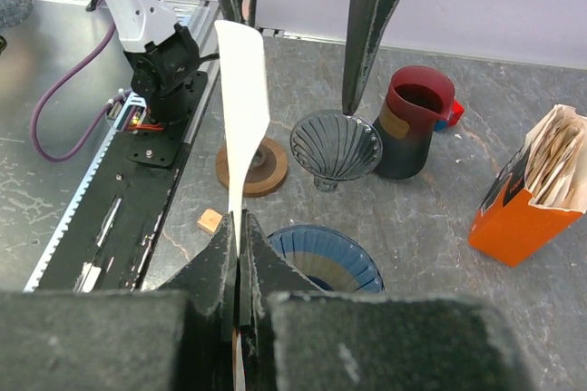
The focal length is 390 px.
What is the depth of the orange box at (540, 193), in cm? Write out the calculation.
Physical size ~ 18.3 cm
Edge pixels: (503, 262), (583, 116)
Apparent size = sqrt((583 - 503)**2 + (262 - 116)**2) = 166 px
Distance from the camera = focal length * physical size / apparent size = 390 * 18.3 / 166 = 43.0 cm
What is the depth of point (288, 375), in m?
0.030
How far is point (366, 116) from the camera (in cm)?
60.2
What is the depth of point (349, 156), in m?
0.506
